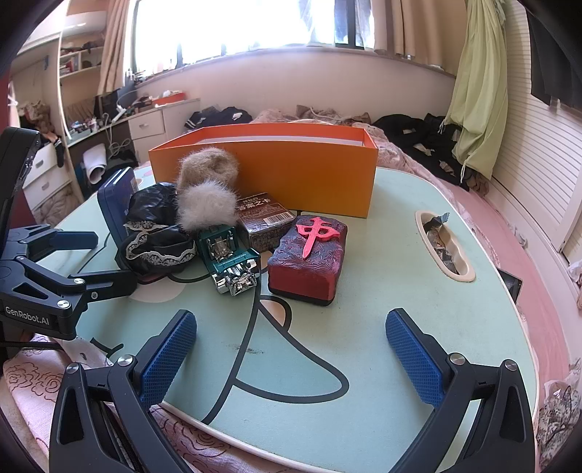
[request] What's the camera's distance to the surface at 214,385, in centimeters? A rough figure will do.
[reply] 9 cm
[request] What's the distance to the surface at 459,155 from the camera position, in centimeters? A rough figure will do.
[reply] 77 cm
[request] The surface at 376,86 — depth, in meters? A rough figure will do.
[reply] 1.02 m
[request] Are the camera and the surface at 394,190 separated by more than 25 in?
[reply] no
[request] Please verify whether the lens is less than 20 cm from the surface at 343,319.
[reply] yes
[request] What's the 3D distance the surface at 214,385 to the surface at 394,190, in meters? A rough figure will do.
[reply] 0.28 m
